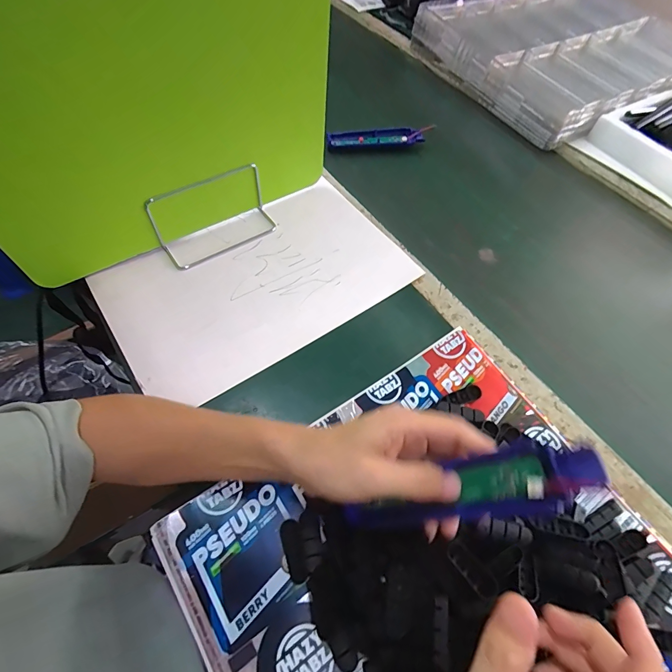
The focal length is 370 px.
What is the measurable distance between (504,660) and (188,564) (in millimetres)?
240

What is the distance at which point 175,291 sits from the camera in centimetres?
46.6

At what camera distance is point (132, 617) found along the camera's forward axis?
0.358 m

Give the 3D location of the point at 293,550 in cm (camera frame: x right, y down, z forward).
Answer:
(-3.6, 18.3, 31.7)

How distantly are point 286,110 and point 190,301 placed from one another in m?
0.274

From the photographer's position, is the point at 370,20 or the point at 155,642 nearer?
the point at 155,642

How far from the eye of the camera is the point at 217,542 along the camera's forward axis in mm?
318

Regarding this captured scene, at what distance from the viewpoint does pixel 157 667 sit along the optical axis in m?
0.361

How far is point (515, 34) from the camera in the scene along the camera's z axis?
925 millimetres

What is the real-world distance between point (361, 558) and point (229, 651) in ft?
0.390

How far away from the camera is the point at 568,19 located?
3.188 feet

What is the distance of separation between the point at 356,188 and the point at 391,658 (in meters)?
0.677

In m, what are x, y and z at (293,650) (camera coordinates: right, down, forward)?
(-0.032, 0.242, 0.286)

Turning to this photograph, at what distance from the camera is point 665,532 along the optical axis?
357mm

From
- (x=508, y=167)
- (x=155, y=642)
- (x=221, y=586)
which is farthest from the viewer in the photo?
(x=508, y=167)

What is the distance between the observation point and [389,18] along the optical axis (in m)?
0.943

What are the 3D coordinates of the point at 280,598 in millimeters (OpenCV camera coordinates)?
(-45, 214, 304)

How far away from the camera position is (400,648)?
266 millimetres

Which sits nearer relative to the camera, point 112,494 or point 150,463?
point 150,463

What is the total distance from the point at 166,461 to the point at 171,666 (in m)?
0.238

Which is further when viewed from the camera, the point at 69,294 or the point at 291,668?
the point at 69,294

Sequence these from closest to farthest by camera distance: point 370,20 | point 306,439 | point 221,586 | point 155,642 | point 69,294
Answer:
point 306,439
point 221,586
point 155,642
point 69,294
point 370,20

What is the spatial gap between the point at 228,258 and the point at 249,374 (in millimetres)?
178
